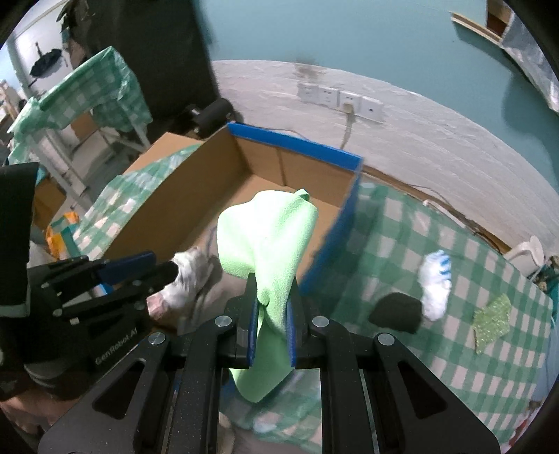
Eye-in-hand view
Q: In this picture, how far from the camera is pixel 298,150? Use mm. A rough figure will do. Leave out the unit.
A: 281
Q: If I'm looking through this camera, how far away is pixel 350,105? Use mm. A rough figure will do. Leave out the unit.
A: 657
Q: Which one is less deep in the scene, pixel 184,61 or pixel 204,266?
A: pixel 204,266
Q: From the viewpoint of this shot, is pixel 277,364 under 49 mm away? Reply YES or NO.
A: NO
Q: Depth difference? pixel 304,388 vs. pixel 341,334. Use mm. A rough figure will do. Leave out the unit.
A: 129
